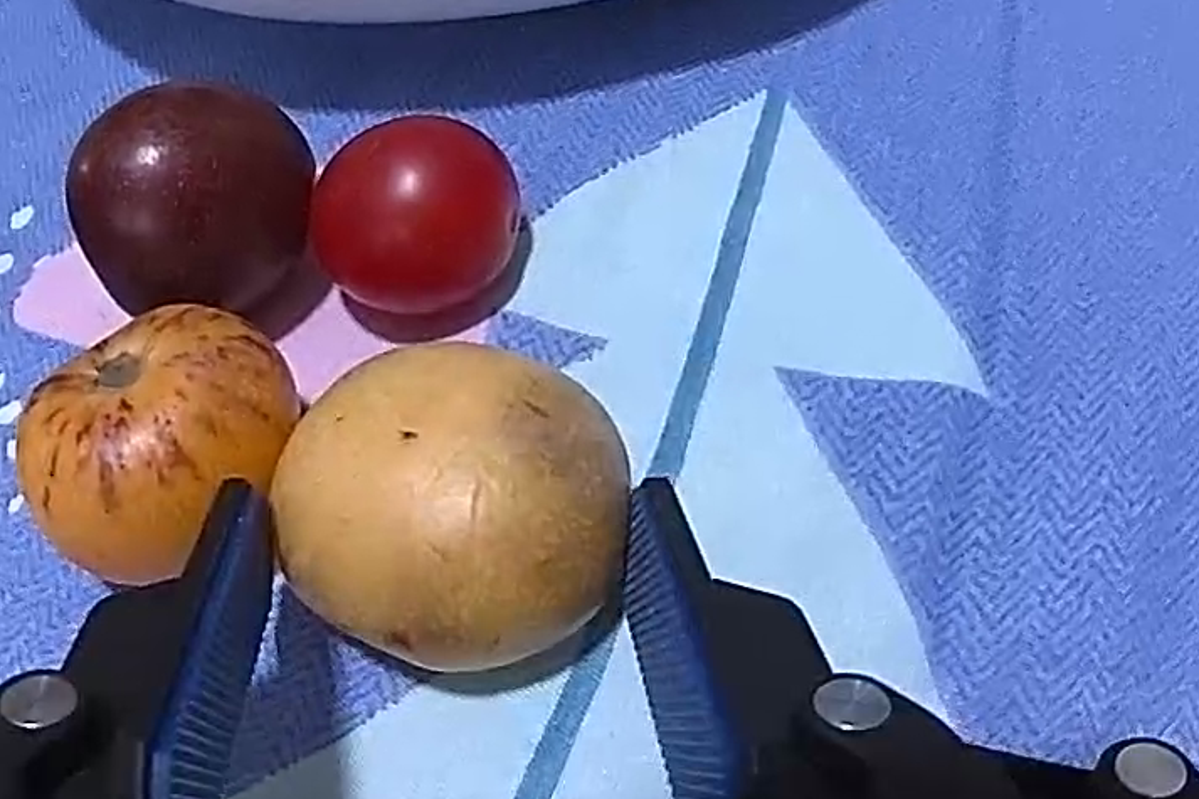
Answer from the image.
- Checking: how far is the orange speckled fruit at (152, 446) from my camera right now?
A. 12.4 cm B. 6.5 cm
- A.
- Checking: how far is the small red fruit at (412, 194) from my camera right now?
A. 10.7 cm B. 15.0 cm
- B.
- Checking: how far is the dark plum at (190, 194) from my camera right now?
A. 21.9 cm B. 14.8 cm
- B.
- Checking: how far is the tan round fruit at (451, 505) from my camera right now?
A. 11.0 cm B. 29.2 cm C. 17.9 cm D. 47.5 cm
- A.
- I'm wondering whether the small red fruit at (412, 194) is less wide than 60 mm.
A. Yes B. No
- A.
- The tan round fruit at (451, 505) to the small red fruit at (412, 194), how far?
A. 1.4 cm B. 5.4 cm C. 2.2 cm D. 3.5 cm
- B.
